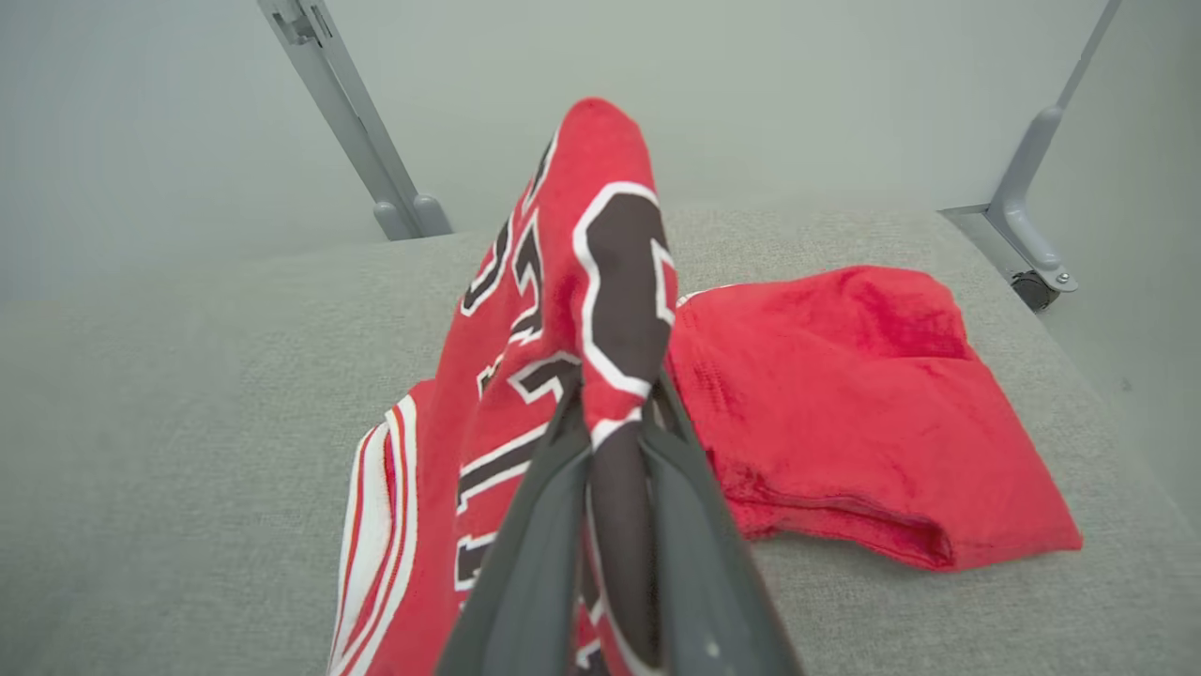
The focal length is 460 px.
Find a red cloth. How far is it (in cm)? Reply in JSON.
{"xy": [869, 447], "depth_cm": 18.8}
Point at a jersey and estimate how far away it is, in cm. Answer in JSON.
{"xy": [565, 311], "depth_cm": 9.7}
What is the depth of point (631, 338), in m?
0.09
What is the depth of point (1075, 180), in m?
0.73
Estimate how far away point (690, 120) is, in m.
0.66
